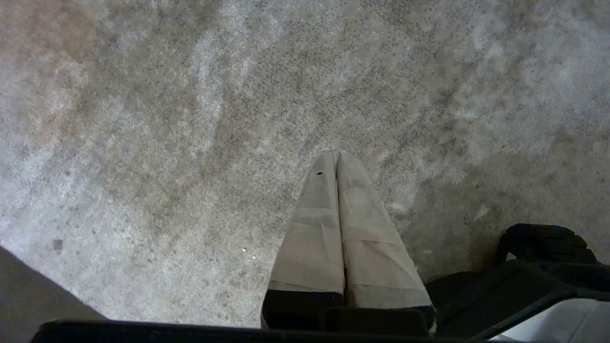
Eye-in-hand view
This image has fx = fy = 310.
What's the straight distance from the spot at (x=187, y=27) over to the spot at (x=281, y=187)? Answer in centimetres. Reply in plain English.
Straight-line distance, the spot at (x=187, y=27) to the spot at (x=281, y=187): 29.5 centimetres.
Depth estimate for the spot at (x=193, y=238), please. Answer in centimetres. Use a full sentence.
The camera is separated from the spot at (x=193, y=238) by 54.9 centimetres.
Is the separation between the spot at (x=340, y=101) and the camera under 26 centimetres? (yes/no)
No
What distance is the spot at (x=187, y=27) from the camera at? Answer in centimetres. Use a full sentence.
The distance between the camera and the spot at (x=187, y=27) comes out to 48.2 centimetres.
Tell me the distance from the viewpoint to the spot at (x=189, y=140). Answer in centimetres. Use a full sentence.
The camera sees the spot at (x=189, y=140) at a depth of 51.6 centimetres.
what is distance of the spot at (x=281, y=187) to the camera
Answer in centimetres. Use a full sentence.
The distance between the lens and the spot at (x=281, y=187) is 52.4 centimetres.
